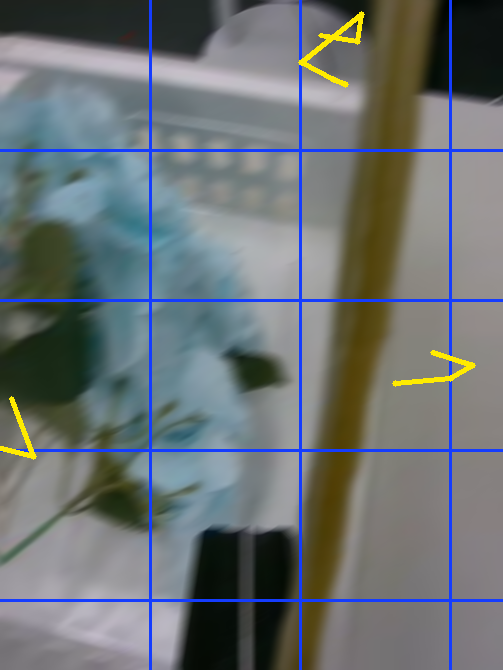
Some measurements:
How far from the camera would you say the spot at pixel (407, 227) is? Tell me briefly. Maybe 348 millimeters.
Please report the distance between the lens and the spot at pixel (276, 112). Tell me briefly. Close to 250 millimeters.
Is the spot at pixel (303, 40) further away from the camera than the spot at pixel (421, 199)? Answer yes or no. yes
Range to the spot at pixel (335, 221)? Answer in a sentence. I'd say 336 millimeters.
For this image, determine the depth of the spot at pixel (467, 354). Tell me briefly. Roughly 315 millimeters from the viewpoint.
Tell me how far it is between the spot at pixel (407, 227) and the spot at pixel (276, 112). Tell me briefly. 160 millimeters or so.
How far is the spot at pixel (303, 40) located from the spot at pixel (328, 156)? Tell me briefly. Roughly 1376 millimeters.
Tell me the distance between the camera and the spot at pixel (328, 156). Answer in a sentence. It's about 273 millimeters away.
